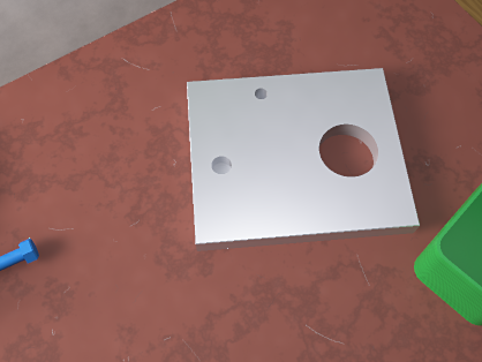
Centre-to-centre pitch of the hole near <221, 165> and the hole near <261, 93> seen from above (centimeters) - 6 centimetres
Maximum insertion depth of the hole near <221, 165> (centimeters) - 1 centimetre
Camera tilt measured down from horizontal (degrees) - 66 degrees
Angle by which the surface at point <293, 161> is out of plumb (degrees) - 90 degrees
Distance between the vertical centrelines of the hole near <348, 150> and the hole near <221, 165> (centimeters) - 8 centimetres
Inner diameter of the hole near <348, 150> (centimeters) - 4 centimetres
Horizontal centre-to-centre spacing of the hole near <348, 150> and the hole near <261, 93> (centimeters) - 7 centimetres
